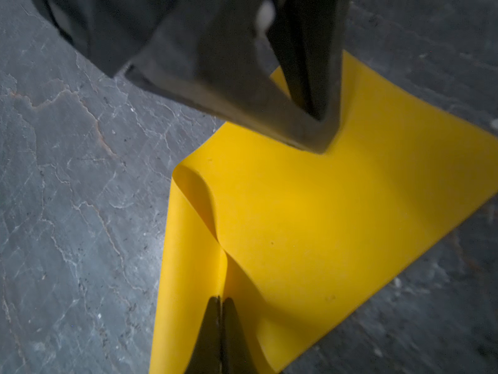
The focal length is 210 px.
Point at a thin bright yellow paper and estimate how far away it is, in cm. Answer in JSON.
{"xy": [294, 229], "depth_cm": 9.4}
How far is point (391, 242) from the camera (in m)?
0.082
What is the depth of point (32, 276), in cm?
14.1
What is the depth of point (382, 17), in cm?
9.9
